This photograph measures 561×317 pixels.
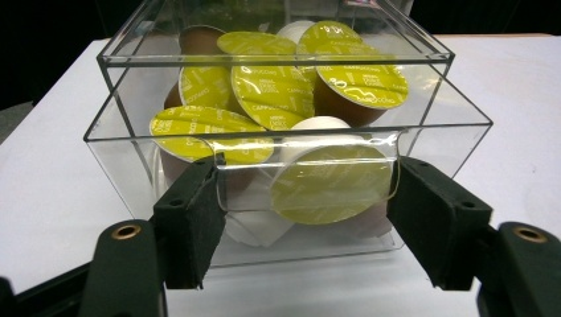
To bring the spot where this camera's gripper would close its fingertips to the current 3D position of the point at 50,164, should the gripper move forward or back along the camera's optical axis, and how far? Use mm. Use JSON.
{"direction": "forward", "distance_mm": 136}

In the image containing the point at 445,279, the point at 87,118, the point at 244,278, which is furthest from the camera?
the point at 87,118

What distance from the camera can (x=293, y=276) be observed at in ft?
0.656

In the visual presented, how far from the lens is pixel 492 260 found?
0.220 feet

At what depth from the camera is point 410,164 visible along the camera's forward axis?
3.65 inches

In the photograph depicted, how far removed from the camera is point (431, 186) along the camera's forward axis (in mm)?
80

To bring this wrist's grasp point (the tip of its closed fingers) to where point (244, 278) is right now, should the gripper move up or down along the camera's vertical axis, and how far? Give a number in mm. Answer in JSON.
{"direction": "down", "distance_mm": 73}

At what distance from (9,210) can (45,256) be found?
0.058 m

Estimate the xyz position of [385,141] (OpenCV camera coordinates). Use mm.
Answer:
(36, -6, 99)

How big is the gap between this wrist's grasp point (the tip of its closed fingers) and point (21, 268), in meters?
0.194

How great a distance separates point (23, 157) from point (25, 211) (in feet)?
0.219

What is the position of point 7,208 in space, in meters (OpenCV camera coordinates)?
(-0.203, 0.037, 0.212)

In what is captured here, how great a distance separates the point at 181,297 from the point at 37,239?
11.1 cm

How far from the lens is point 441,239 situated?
0.076 metres

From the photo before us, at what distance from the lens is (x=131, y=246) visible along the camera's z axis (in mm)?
62

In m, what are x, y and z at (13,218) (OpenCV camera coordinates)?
(-0.193, 0.043, 0.206)

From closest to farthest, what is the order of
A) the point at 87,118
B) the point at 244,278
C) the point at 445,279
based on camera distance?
the point at 445,279 → the point at 244,278 → the point at 87,118

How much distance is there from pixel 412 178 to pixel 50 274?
0.705 feet

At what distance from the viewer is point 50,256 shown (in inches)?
7.34

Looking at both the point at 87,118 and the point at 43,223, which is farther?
the point at 87,118

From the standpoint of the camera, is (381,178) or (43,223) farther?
(43,223)

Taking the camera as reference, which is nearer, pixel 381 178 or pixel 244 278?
pixel 381 178

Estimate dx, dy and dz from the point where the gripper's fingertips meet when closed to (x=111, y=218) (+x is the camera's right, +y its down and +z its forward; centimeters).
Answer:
(-13.6, 3.7, 10.0)

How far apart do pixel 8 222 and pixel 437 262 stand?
0.269 m

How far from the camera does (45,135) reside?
0.275 metres

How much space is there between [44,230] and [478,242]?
0.832 feet

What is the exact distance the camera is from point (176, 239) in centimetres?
7.3
